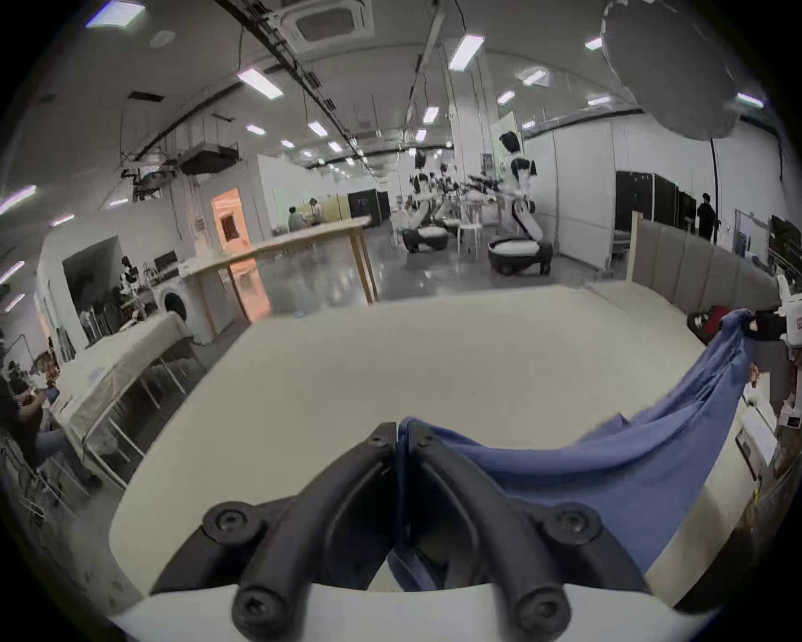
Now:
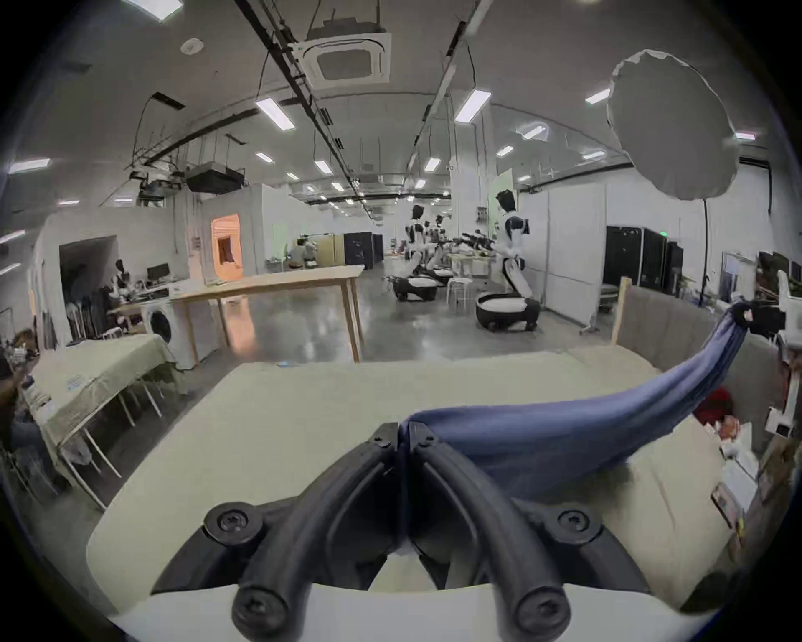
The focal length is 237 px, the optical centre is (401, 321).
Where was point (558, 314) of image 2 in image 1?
[573, 259]
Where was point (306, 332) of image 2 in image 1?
[320, 296]
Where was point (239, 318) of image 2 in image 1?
[253, 293]
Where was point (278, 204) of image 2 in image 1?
[277, 174]
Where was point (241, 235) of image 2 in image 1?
[243, 210]
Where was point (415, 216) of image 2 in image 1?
[418, 165]
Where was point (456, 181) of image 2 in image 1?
[458, 130]
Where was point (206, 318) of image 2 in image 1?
[219, 291]
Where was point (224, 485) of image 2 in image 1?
[246, 433]
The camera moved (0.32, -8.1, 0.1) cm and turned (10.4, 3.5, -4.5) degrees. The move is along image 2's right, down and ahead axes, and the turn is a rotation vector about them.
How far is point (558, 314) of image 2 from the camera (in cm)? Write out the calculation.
Same point in image 1: (573, 259)
Lens distortion: too large to triangulate
Depth ≈ 290.2 cm
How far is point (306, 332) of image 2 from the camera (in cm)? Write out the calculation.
Same point in image 1: (320, 296)
Lens distortion: small
With the camera's turn undone = (320, 296) rotated by (-10.4, -3.5, 4.5) degrees = (304, 332)
Parallax in x = 304 - 306 = -2 px, too small to triangulate
Depth ≈ 281.0 cm
